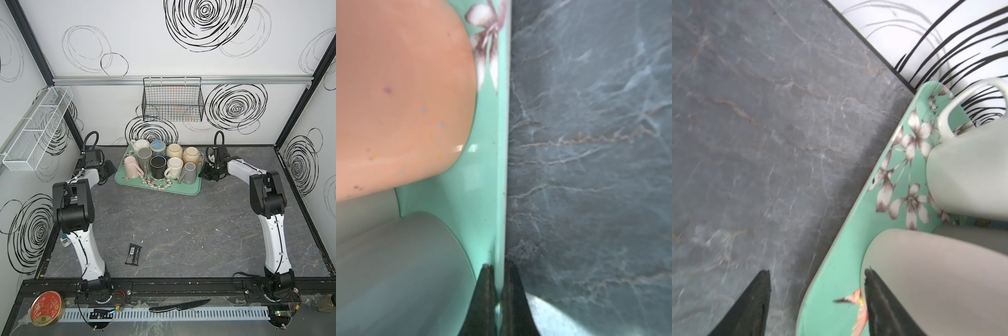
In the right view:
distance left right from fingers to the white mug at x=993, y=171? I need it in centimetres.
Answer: right by 14 cm
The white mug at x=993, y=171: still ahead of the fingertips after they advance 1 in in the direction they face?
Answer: yes
